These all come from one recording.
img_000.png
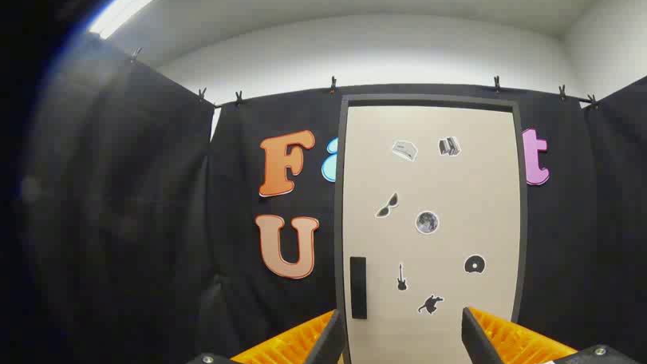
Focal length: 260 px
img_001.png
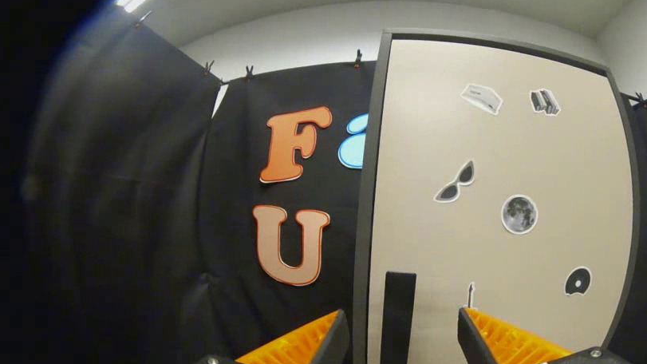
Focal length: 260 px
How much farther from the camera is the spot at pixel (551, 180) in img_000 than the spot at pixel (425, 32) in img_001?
50.1 centimeters
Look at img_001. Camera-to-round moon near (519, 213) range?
20.9 centimeters
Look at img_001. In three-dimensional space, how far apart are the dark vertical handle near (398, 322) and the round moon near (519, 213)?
18.4 centimeters
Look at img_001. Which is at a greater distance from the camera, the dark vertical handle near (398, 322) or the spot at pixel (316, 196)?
the spot at pixel (316, 196)
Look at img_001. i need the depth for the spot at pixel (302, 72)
103.7 centimeters
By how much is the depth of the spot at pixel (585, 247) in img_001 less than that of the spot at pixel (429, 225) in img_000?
26.6 centimeters
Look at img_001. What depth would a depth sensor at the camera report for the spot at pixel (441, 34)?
29.0 centimeters
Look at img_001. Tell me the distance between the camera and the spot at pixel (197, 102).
102.6 centimeters
